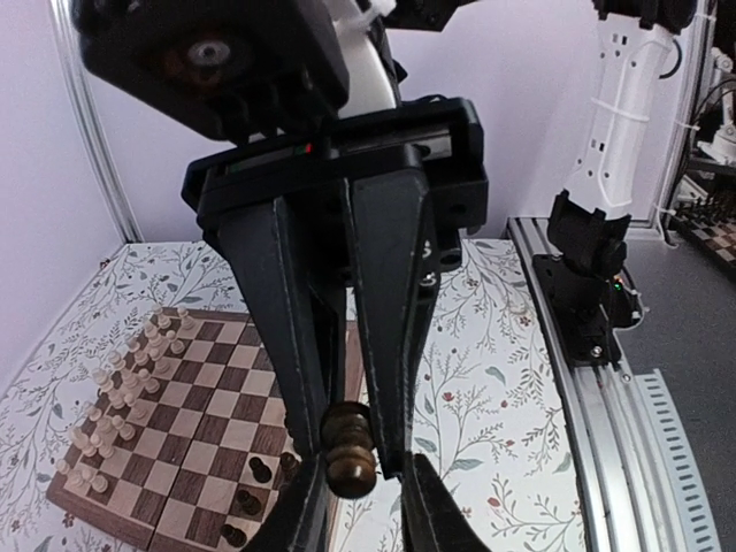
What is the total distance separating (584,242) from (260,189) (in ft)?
1.17

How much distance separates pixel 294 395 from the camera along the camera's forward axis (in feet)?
0.32

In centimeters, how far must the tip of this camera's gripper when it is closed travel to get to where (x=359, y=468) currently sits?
1.6

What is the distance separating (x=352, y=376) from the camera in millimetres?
386

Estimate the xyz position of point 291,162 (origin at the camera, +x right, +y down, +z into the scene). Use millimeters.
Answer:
(-21, -31, 108)

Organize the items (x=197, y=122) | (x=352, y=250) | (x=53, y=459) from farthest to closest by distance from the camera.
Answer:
1. (x=53, y=459)
2. (x=352, y=250)
3. (x=197, y=122)

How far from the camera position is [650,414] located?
310mm

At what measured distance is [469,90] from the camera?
0.51 m

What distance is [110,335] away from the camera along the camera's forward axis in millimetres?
467

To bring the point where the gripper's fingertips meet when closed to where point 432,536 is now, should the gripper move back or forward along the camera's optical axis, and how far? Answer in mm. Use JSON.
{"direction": "back", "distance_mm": 36}

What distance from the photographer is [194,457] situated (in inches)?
11.83

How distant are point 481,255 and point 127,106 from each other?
0.65m

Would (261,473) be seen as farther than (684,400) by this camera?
No

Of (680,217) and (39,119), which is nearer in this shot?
(39,119)

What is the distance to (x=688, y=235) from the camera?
53.6cm

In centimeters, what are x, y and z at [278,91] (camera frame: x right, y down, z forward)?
(-1.6, -3.3, 6.6)

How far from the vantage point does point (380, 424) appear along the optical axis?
0.09 meters

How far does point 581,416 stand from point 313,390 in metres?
0.34

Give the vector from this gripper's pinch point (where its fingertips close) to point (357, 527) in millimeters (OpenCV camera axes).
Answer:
(-6, 155, 177)

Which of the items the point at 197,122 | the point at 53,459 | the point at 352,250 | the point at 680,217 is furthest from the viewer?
the point at 680,217

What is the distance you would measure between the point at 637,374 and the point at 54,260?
856 millimetres

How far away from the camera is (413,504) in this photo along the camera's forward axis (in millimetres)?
73

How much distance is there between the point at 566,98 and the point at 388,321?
0.57m

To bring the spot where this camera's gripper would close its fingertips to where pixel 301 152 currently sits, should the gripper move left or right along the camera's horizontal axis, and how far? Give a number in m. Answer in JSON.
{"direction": "left", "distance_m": 0.019}

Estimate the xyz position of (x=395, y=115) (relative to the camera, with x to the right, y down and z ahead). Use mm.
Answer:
(9, -46, 110)

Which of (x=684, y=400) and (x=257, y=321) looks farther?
(x=684, y=400)

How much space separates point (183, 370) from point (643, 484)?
0.47 m
